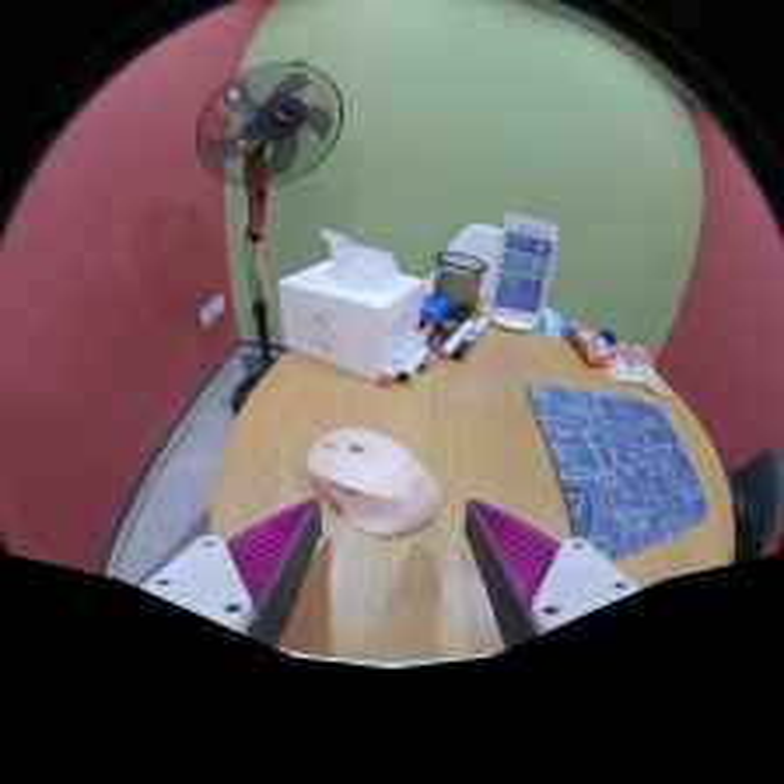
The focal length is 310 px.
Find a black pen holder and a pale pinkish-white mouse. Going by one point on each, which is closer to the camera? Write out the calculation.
Black pen holder: at (460, 278), depth ≈ 44.9 cm
Pale pinkish-white mouse: at (369, 481), depth ≈ 20.5 cm
Depths: 20.5 < 44.9
Closer: pale pinkish-white mouse
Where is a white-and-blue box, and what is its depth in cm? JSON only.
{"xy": [526, 267], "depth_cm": 44.3}
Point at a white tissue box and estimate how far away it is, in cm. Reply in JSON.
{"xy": [351, 306], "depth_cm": 30.7}
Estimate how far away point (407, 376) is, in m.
0.348
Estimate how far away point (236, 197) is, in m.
1.054
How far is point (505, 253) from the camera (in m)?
0.434
